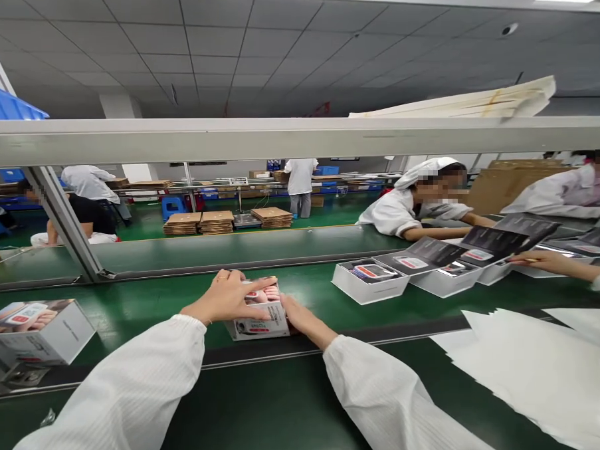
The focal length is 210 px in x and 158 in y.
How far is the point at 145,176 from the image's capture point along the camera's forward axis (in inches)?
177.77

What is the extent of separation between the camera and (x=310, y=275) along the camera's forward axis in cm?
73.3

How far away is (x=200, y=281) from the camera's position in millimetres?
555

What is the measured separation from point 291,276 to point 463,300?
0.485 meters

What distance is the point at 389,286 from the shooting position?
1.943 feet

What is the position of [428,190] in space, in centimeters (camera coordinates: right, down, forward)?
(58.4, -21.5, 119.1)

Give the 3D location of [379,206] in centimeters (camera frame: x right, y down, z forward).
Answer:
(40.7, -13.3, 127.9)

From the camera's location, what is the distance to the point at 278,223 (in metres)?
3.139

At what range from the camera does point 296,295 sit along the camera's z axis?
0.627 m

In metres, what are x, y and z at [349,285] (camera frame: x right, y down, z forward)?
(0.126, 0.214, 0.606)

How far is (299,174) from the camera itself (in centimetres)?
344.4

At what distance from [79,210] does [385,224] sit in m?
2.059

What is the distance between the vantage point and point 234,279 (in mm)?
382

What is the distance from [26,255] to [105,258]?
482mm

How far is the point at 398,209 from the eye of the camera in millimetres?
1166
